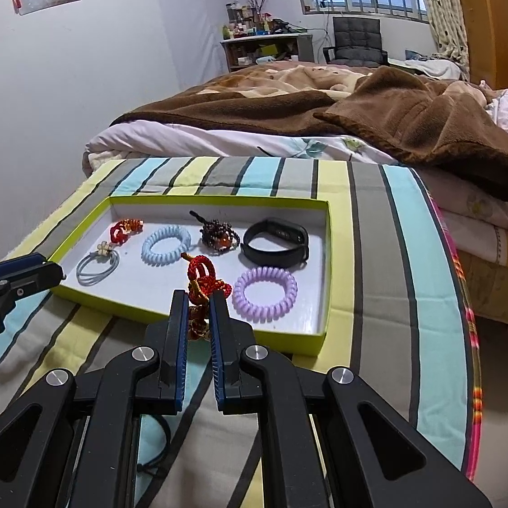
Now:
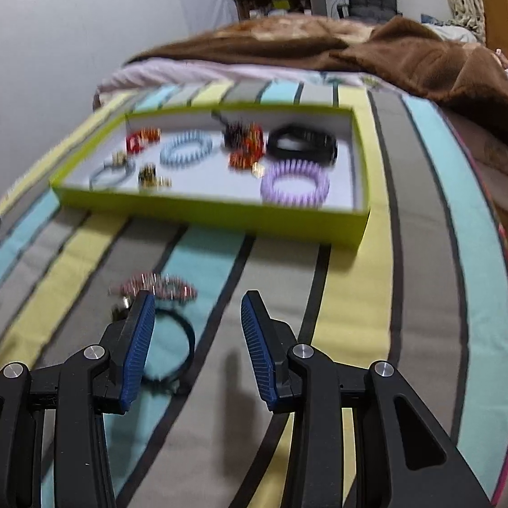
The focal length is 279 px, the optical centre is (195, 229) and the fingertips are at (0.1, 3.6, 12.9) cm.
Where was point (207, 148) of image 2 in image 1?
[186, 245]
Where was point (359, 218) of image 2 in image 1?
[316, 339]
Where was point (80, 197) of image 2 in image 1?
[67, 291]
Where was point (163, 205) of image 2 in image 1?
[141, 312]
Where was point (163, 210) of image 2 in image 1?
[141, 316]
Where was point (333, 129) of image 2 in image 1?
[307, 223]
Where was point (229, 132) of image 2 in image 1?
[206, 231]
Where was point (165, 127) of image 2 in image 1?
[148, 215]
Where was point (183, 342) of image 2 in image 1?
[161, 436]
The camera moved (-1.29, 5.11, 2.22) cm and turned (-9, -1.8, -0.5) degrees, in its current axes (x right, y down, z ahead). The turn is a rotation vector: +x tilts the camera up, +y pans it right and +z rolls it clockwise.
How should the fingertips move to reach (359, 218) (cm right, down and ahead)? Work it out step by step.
In image 1: (316, 339)
Lens distortion: too large to triangulate
Depth by eye ≈ 14.1 cm
Right of the camera ≈ 9.5 cm
Down from the camera ≈ -0.6 cm
Offset = (right, down, depth) − fingertips = (9.5, -0.6, 14.1) − (0.1, 3.6, 12.9) = (9.4, -4.2, 1.2) cm
Would the fingertips close on that exact spot? no
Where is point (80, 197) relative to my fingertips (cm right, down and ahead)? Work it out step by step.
In image 1: (67, 291)
Lens distortion: too large to triangulate
Depth by eye ≈ 24.0 cm
Right of the camera ≈ -10.7 cm
Down from the camera ≈ -3.0 cm
Offset = (right, down, depth) − fingertips = (-10.7, -3.0, 24.0) − (0.1, 3.6, 12.9) = (-10.8, -6.6, 11.1) cm
Would the fingertips close on that exact spot? no
